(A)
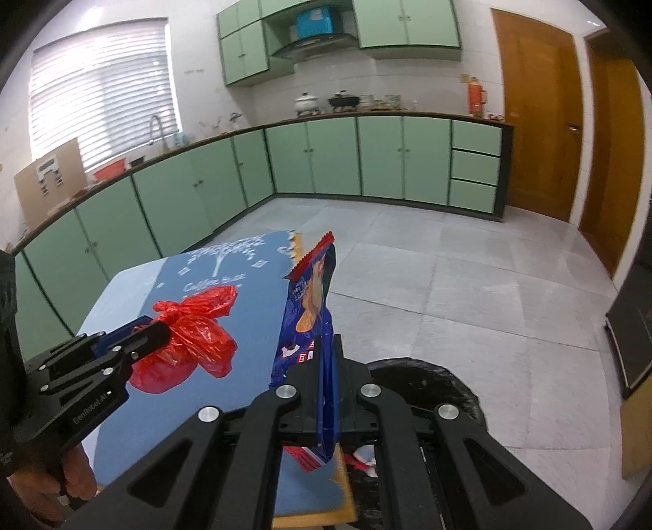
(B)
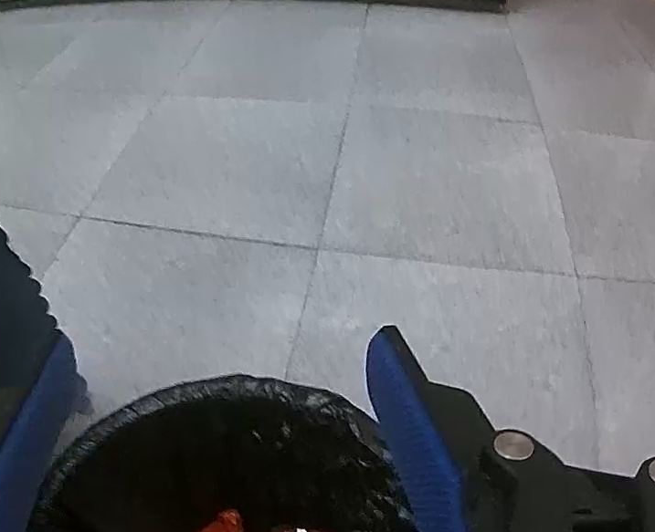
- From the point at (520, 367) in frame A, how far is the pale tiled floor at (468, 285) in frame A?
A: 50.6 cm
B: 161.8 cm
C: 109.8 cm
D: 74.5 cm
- A: 50.6 cm
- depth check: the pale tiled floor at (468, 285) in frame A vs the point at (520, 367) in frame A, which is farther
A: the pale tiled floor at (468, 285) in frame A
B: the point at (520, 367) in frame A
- A: the pale tiled floor at (468, 285) in frame A
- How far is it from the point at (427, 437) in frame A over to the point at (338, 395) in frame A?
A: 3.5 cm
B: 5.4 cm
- A: 3.5 cm
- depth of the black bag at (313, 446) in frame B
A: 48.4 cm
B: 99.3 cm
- A: 48.4 cm
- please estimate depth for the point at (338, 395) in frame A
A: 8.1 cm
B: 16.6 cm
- A: 8.1 cm
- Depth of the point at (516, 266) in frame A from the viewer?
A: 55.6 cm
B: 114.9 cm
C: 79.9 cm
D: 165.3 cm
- B: 114.9 cm
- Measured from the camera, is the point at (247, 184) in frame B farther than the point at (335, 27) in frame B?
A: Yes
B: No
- B: No
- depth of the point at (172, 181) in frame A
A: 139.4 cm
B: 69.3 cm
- A: 139.4 cm
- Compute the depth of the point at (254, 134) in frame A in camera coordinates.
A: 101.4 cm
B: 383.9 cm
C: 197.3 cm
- C: 197.3 cm
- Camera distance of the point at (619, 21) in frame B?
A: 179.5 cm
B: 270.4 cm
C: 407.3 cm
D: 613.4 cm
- A: 179.5 cm
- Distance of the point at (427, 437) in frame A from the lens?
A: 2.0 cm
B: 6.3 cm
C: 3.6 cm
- B: 6.3 cm
